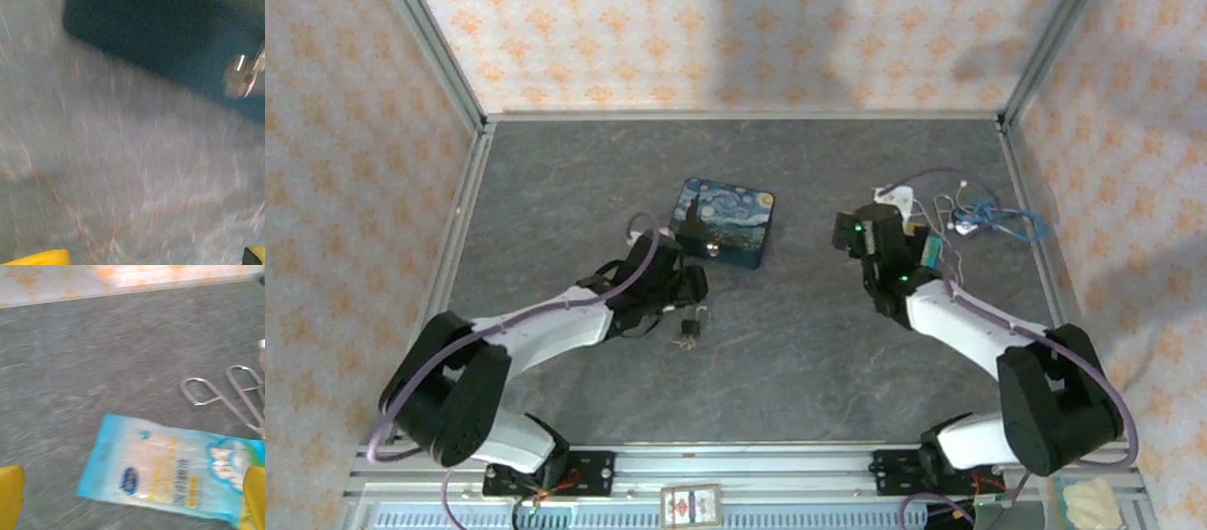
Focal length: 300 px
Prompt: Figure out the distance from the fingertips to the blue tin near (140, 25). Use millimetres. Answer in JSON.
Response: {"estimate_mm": 91}

